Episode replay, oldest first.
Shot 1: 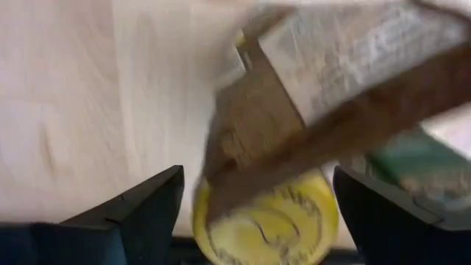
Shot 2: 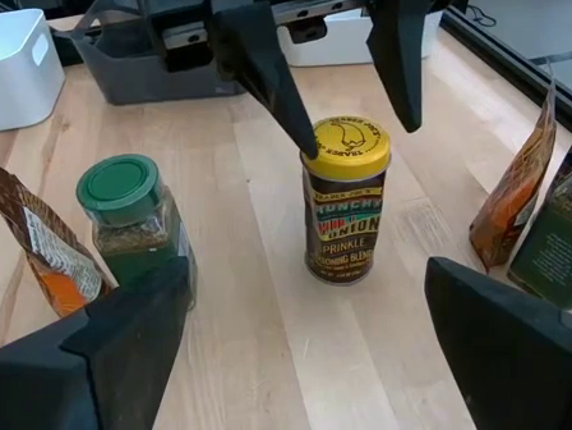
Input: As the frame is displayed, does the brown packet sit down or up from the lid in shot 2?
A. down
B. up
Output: A
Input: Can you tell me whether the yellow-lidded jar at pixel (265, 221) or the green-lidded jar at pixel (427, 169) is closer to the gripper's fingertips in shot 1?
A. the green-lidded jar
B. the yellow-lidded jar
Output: B
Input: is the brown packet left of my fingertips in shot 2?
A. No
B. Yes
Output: A
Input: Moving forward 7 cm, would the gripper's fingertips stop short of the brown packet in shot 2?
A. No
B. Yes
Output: B
